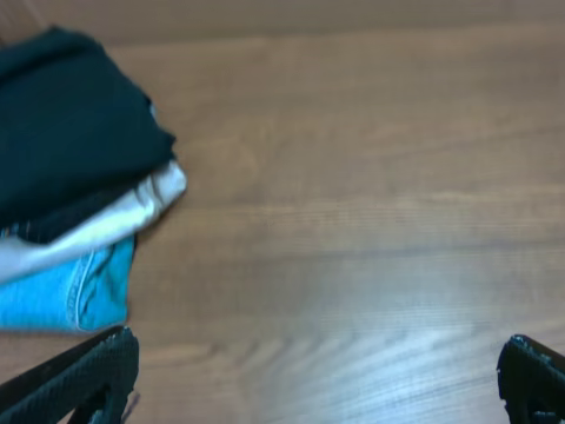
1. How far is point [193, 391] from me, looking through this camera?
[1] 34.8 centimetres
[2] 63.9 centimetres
1
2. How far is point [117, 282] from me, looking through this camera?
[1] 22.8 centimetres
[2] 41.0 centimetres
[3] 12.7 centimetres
2
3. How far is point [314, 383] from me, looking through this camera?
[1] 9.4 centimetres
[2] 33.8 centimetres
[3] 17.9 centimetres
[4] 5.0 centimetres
2
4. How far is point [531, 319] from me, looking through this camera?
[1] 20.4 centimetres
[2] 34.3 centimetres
2
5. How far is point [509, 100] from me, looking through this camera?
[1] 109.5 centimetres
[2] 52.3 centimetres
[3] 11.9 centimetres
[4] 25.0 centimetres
2
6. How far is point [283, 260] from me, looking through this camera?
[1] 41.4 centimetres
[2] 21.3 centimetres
1
